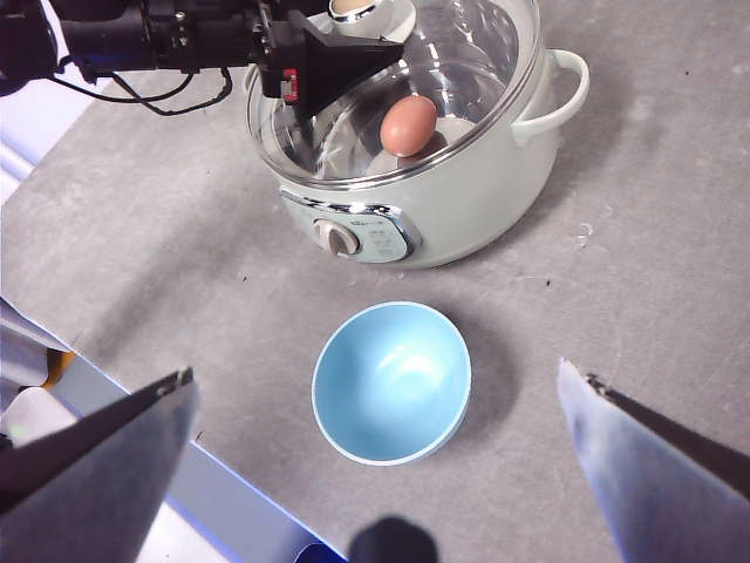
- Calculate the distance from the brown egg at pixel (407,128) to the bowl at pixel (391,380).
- 21.1 cm
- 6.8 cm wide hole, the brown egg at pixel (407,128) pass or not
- yep
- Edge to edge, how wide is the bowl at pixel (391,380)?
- 11.7 cm
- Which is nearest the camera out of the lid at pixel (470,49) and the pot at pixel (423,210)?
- the pot
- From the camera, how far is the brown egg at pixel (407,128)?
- 44.7 cm
